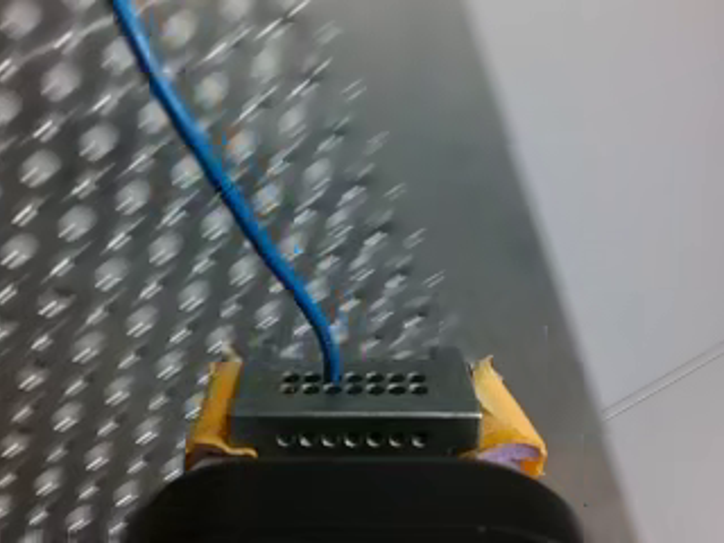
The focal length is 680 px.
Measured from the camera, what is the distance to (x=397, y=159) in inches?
9.66

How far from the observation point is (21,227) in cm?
21.3

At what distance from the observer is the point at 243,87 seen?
0.221 m

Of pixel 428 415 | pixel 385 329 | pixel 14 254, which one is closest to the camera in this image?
pixel 428 415

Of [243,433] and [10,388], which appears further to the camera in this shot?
[10,388]

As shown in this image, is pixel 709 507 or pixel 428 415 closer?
pixel 428 415

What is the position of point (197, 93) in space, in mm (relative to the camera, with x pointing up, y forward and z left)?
(56, 218, 52)

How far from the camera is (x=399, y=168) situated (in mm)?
247

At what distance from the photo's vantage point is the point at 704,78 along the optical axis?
28.1 centimetres

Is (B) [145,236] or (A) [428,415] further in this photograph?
(B) [145,236]

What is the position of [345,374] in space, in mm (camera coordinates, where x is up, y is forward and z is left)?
(-18, 118, 3)

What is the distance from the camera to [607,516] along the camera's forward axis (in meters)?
0.341

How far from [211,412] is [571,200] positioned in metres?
0.201

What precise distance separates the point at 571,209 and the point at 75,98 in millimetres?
187

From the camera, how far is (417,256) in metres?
0.261

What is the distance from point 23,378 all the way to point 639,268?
0.248 metres

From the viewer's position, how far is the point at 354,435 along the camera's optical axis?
11.1 centimetres

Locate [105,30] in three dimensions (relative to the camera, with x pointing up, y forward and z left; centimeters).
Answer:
(7.2, 20.4, 7.7)

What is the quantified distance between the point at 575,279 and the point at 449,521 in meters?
0.227

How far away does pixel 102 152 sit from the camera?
0.214m

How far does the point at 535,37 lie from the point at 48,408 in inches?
8.55

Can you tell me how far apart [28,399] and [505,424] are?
182 mm

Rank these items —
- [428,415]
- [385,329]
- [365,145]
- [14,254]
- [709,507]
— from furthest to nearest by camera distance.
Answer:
[709,507]
[385,329]
[365,145]
[14,254]
[428,415]
